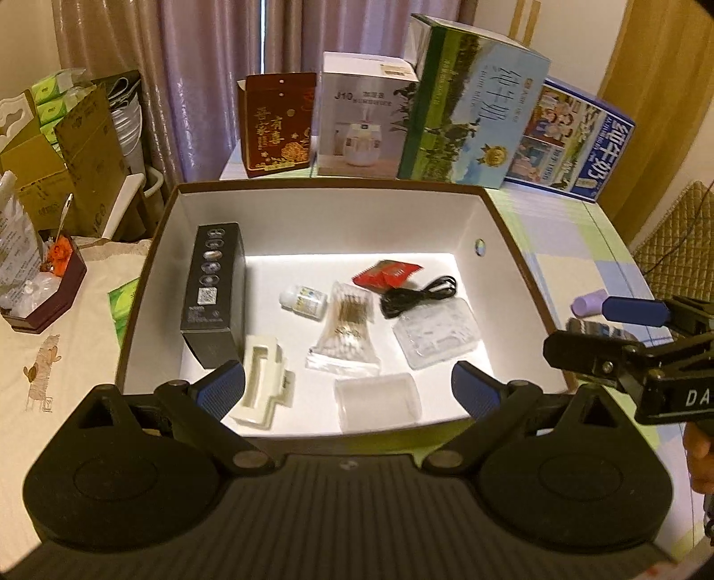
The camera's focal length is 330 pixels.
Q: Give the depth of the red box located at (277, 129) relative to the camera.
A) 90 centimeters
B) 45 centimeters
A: B
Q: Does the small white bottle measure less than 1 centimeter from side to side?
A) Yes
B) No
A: B
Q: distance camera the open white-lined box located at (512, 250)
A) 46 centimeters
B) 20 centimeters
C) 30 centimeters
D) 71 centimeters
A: C
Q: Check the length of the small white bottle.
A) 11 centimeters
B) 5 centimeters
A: B
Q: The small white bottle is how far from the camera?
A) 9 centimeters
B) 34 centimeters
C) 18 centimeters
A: B
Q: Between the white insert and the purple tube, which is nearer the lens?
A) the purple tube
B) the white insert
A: B
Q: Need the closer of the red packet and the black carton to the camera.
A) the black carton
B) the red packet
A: A
